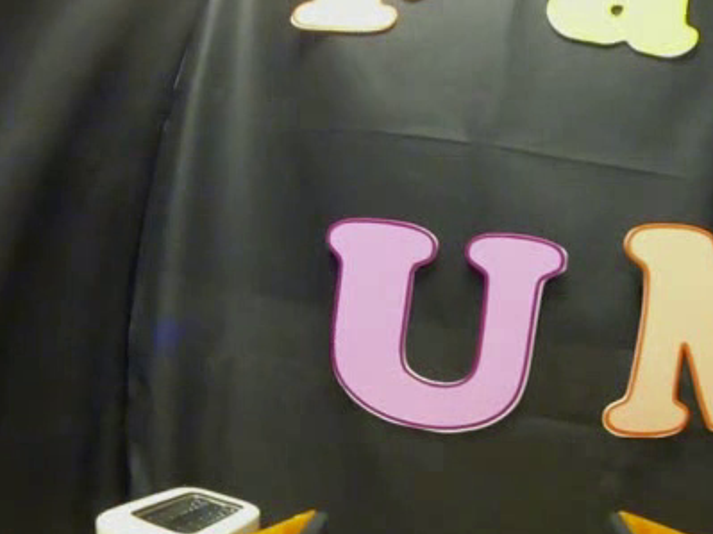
Which object has the greater depth, pixel column 190, row 250 or pixel column 383, row 483?
pixel column 190, row 250
Is pixel column 426, row 133 nearer the camera than pixel column 0, row 99 is? Return a boolean.
False
Need depth of pixel column 424, row 315 from the camera. I need it in mm. Leave out the unit.
729
What's the depth to pixel column 63, row 375, in mm? Leave out the unit.
718
Quick one: depth of pixel column 249, row 27, in mm? Leave out the unit.
870
Measure how far pixel column 63, row 375 and pixel column 424, row 315 are from each other. I need it in mm. Leave out the unit.
516
